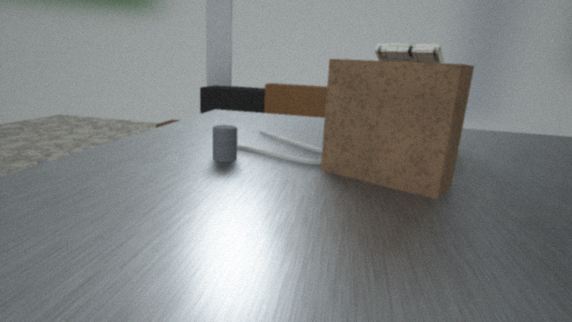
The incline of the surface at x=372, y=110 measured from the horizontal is 90 deg.
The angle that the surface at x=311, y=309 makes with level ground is 0 deg.
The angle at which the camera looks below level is 16 deg.
